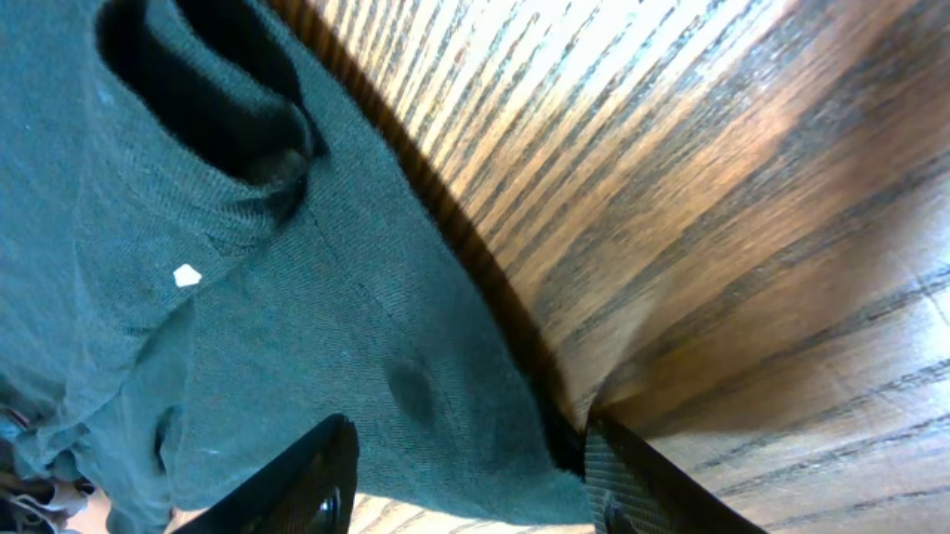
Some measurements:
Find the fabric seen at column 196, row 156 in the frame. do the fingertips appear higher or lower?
Lower.
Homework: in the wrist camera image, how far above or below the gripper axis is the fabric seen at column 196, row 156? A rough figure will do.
5 cm up.
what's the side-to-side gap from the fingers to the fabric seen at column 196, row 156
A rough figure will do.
5 cm left.
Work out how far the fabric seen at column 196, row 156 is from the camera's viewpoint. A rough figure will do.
8 cm.
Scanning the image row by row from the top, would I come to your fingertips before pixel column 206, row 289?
No.
